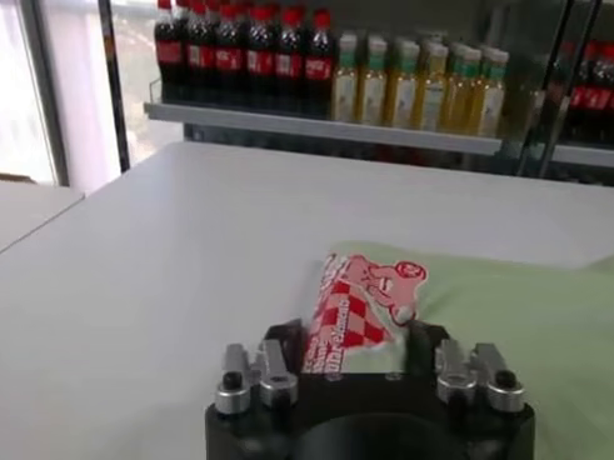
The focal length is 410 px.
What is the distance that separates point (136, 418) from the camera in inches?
7.24

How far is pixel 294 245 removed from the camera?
32.6 cm

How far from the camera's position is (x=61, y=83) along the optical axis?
1.724 m

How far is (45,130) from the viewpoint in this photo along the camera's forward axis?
1.801 m

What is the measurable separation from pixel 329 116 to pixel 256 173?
641 mm

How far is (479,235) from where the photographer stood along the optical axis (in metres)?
0.365

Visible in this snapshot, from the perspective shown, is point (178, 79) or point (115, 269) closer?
point (115, 269)

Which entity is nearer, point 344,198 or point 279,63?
point 344,198

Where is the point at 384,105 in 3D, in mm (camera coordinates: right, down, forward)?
(196, -312, 1031)

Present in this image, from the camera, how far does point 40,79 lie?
1.700 metres

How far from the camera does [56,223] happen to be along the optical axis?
12.84 inches

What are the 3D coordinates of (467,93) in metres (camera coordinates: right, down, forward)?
(0.394, -0.335, 0.993)

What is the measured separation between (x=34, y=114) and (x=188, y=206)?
184.2 cm

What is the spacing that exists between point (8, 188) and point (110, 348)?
236 millimetres

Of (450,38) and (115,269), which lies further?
(450,38)

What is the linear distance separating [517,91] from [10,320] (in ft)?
3.463

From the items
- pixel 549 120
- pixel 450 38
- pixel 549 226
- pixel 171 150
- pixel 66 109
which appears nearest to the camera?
pixel 549 226

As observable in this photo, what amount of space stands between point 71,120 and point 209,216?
5.737 feet

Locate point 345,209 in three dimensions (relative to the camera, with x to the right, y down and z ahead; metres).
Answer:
(0.038, -0.019, 0.392)

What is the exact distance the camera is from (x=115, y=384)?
7.82 inches

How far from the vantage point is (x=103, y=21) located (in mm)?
886

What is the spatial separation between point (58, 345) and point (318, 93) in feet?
2.991

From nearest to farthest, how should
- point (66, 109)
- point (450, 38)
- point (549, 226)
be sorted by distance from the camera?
point (549, 226), point (450, 38), point (66, 109)
